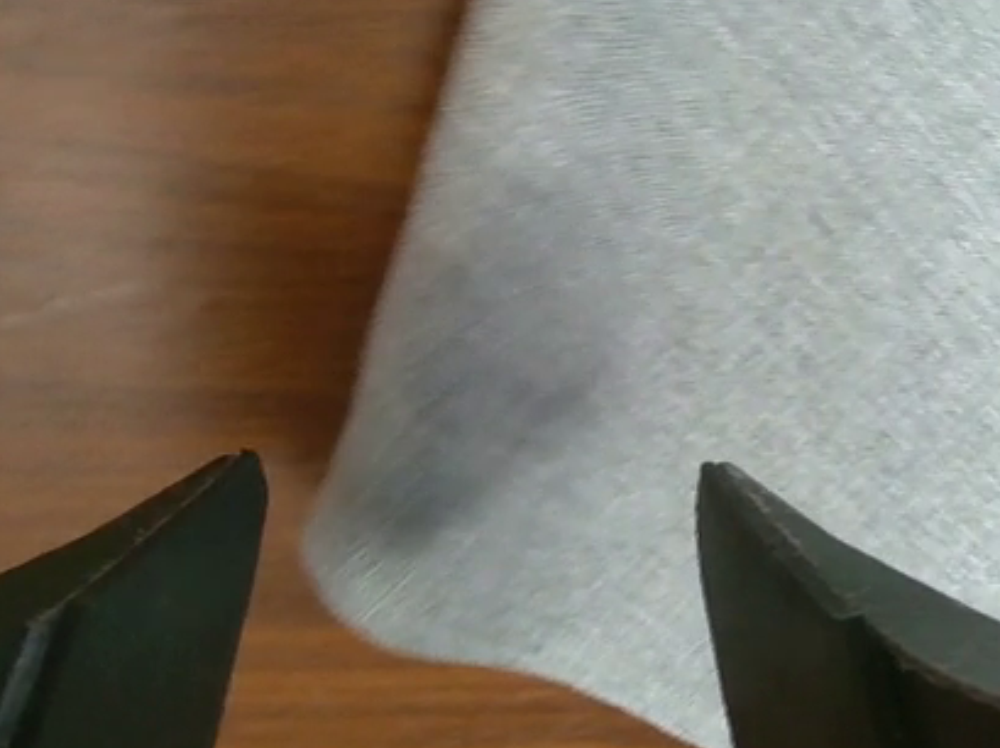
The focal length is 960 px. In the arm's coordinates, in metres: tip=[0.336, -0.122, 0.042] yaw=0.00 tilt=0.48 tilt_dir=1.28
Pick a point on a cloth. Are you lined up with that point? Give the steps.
Cloth: at (864, 157)
Going straight down, the gripper lands at: (459, 396)
Offset right in the image ≈ 0.073 m
Offset up in the image ≈ 0.043 m
Image right, in the arm's axes = (cos(yaw), sin(yaw)) = (cos(0.00), sin(0.00)) = (1.000, 0.000)
Image up, in the arm's axes = (-sin(yaw), cos(yaw)) = (0.000, 1.000)
Move = offset right × image right + offset up × image up = 0.073 × (1.000, 0.000) + 0.043 × (0.000, 1.000) = (0.073, 0.043) m
Target = tip + move = (0.336, -0.122) + (0.073, 0.043) = (0.409, -0.079) m
Length of the move = √(0.073² + 0.043²) = 0.085 m
Lined up (within 0.02 m)? 0.085 ≥ 0.02, so no
